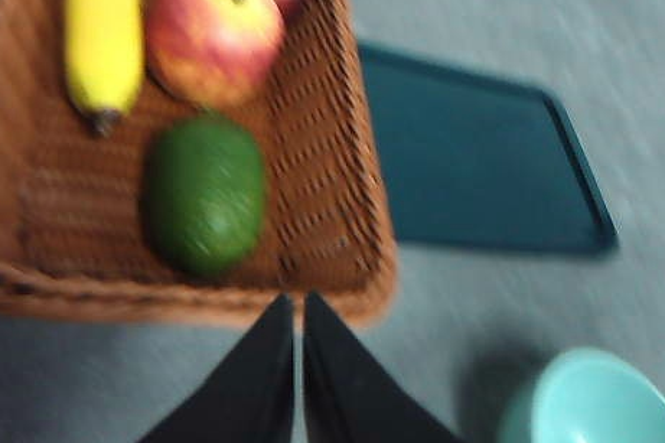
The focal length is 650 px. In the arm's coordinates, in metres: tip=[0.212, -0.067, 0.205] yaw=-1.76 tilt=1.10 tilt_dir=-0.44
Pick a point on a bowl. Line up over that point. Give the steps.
Bowl: pixel (599, 430)
Going straight down, the gripper lands: below the image
Gap right in the image ~ 0.274 m
Gap up in the image ~ 0.060 m
Image right, in the arm's axes = (cos(yaw), sin(yaw)) = (cos(-1.76), sin(-1.76)) = (-0.188, -0.982)
Image up, in the arm's axes = (-sin(yaw), cos(yaw)) = (0.982, -0.188)
Move = gap right * image right + gap up * image up = 0.274 * (-0.188, -0.982) + 0.060 * (0.982, -0.188) = (0.007, -0.280) m
New position = tip + move = (0.212, -0.067) + (0.007, -0.280) = (0.219, -0.347) m
Length of the move = sqrt(0.007**2 + (-0.280)**2) = 0.280 m
Lined up already (within 0.02 m)? 0.280 >= 0.02, so no
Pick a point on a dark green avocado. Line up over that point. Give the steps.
Dark green avocado: pixel (204, 192)
Going straight down, the gripper lands: below the image
Gap right in the image ~ 0.013 m
Gap up in the image ~ 0.112 m
Image right, in the arm's axes = (cos(yaw), sin(yaw)) = (cos(-1.76), sin(-1.76)) = (-0.188, -0.982)
Image up, in the arm's axes = (-sin(yaw), cos(yaw)) = (0.982, -0.188)
Move = gap right * image right + gap up * image up = 0.013 * (-0.188, -0.982) + 0.112 * (0.982, -0.188) = (0.108, -0.034) m
New position = tip + move = (0.212, -0.067) + (0.108, -0.034) = (0.320, -0.101) m
Length of the move = sqrt(0.108**2 + (-0.034)**2) = 0.113 m
Lined up already (within 0.02 m)? 0.113 >= 0.02, so no
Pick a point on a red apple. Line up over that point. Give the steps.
Red apple: pixel (212, 33)
Going straight down, the gripper lands: below the image
Gap right in the image ~ 0.004 m
Gap up in the image ~ 0.195 m
Image right, in the arm's axes = (cos(yaw), sin(yaw)) = (cos(-1.76), sin(-1.76)) = (-0.188, -0.982)
Image up, in the arm's axes = (-sin(yaw), cos(yaw)) = (0.982, -0.188)
Move = gap right * image right + gap up * image up = 0.004 * (-0.188, -0.982) + 0.195 * (0.982, -0.188) = (0.191, -0.041) m
New position = tip + move = (0.212, -0.067) + (0.191, -0.041) = (0.403, -0.108) m
Length of the move = sqrt(0.191**2 + (-0.041)**2) = 0.195 m
Lined up already (within 0.02 m)? 0.195 >= 0.02, so no
